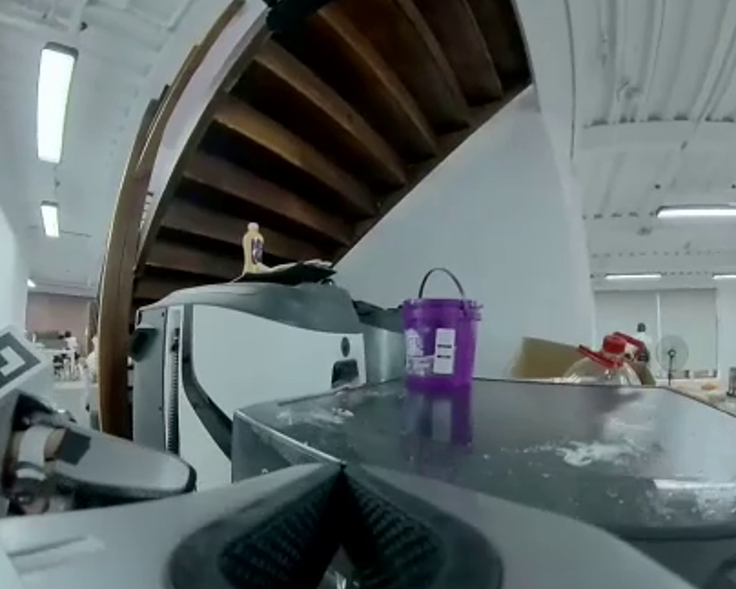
### Next: depth of the spot at pixel (541, 175) minus depth of the purple tub at pixel (436, 341). Give it in centimeters.
95.3 cm

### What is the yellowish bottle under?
The yellowish bottle is under the curved wooden staircase.

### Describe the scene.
A dark wooden staircase curves up through a white room with long ceiling lights. Below it are a grey and white machine-like object and a glossy dark surface with whitish smears, holding a purple bucket. A clear container with a red top, a piece of cardboard and a fan can be seen towards the right.

### which is nearer, the spot at pixel (172, 186) or the spot at pixel (512, 146)
The spot at pixel (172, 186)

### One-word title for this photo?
Workspace

### What's the distance to the spot at pixel (385, 175) from the camera position? Give it in centimeters.
167.2 cm

